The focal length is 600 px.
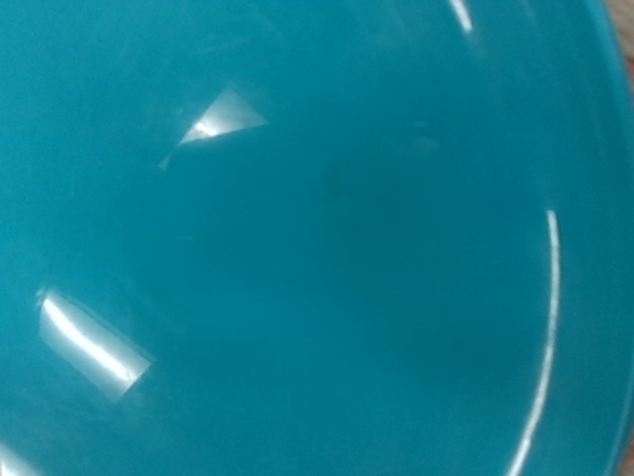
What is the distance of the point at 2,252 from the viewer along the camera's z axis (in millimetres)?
97
